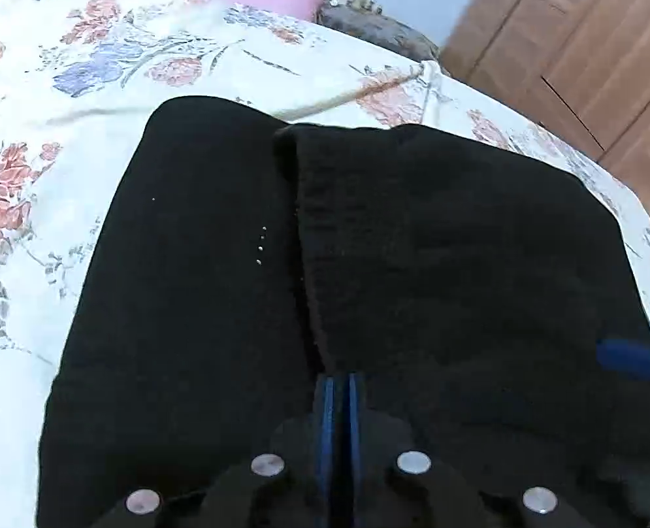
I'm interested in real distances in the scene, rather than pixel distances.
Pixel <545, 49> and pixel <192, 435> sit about 132.1 cm from each other.
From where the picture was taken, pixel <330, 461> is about 8.0 cm away.
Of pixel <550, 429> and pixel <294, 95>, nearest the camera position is pixel <550, 429>.
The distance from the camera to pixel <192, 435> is 11.5 cm.
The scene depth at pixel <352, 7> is 146.2 cm.
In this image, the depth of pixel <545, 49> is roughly 97.6 cm.
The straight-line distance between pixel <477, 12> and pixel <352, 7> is 53.5 cm.
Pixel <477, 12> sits 141.5 cm from the camera.
